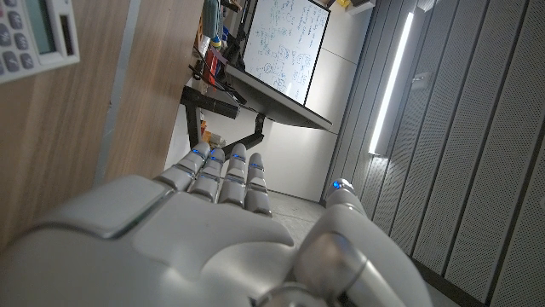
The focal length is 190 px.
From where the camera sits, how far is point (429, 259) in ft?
4.033

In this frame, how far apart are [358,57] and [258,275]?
9.450 ft

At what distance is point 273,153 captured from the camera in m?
2.347

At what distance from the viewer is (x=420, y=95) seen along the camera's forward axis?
5.108 ft

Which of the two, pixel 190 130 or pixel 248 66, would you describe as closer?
pixel 190 130

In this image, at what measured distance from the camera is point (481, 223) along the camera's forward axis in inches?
41.26

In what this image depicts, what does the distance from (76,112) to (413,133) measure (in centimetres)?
192.2

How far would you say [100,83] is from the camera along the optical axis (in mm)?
180

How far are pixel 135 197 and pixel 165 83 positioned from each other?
0.334 meters

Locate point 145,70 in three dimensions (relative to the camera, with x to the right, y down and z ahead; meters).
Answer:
(-0.169, -0.111, 0.258)

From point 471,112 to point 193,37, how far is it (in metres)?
1.667

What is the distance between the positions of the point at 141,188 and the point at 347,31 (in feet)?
9.502

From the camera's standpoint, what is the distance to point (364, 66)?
2.301m

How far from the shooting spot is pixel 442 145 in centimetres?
131.9

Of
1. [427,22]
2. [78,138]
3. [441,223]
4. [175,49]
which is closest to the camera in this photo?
[78,138]

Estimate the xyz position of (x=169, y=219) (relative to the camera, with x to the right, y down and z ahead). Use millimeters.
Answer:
(-34, 19, 64)

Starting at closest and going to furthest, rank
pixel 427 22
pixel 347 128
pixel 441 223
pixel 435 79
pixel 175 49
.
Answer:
pixel 175 49
pixel 441 223
pixel 435 79
pixel 427 22
pixel 347 128

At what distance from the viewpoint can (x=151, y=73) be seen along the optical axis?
276 millimetres

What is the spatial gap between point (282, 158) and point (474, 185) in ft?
5.387

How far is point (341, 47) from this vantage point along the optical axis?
7.711 ft

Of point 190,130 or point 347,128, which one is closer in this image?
point 190,130

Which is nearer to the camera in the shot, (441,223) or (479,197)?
(479,197)

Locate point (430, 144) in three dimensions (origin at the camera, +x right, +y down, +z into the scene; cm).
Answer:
(119.4, -9.2, 139.3)
